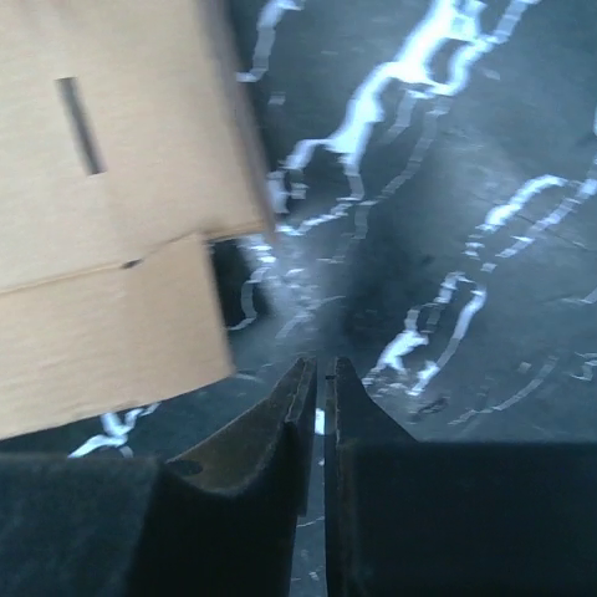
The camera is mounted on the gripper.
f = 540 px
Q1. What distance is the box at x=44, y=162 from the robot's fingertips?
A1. I estimate 11.5 cm.

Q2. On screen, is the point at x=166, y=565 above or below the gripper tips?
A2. The point at x=166, y=565 appears below the gripper tips in the image.

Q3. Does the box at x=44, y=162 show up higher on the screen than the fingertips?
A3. Yes.

